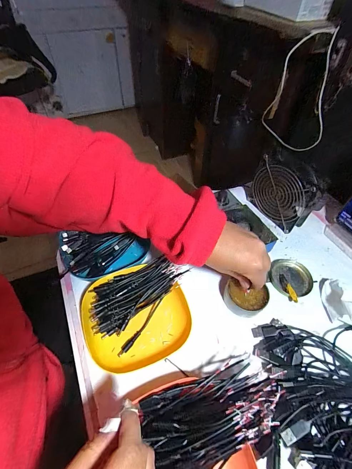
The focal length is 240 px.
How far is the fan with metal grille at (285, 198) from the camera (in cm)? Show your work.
Edges: (254, 175), (311, 211)
True span ≈ 13.1 cm
Span in the image = √((311 - 254)² + (211 - 175)²) = 67 px
Depth = focal length × true span / span in the image = 240 × 13.1 / 67 = 46.9 cm
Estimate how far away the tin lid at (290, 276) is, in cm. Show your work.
Edges: (268, 278), (313, 278)
True span ≈ 7.5 cm
Span in the image = 313 - 268 = 45 px
Depth = focal length × true span / span in the image = 240 × 7.5 / 45 = 40.0 cm
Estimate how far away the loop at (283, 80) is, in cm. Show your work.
Edges: (317, 29), (297, 152)
True span ≈ 26.6 cm
Span in the image = √((317 - 297)² + (152 - 29)²) = 125 px
Depth = focal length × true span / span in the image = 240 × 26.6 / 125 = 51.1 cm
